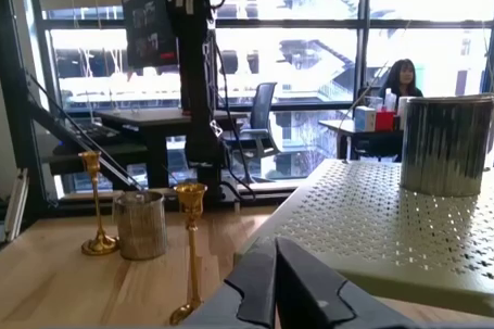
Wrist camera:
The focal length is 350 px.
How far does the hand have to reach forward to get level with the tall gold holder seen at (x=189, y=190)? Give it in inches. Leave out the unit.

9.2

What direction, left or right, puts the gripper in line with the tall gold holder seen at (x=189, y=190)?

left

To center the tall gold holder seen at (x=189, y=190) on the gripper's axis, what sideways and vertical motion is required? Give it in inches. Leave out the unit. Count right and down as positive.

[-2.6, 2.7]

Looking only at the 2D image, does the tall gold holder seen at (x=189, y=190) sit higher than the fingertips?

yes

